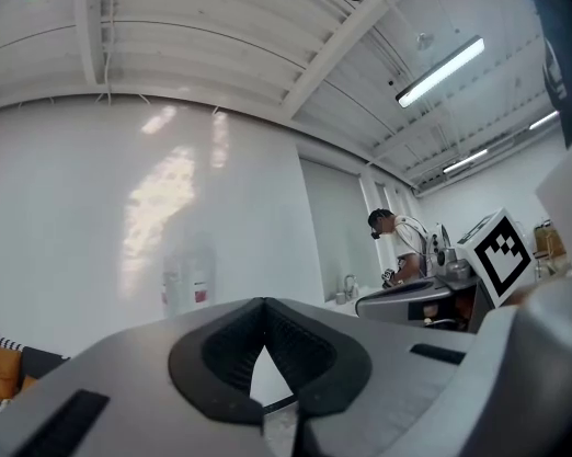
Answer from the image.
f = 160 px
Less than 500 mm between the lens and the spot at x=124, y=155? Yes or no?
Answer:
no
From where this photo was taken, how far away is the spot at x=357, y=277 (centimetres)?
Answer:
about 206.2 cm
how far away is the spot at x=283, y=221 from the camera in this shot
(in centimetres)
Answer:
about 141.7 cm
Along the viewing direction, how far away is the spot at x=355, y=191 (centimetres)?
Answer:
about 264.5 cm
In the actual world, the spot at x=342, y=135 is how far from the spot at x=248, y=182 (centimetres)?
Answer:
about 180.9 cm
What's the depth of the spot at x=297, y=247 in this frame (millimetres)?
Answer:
about 1429 mm
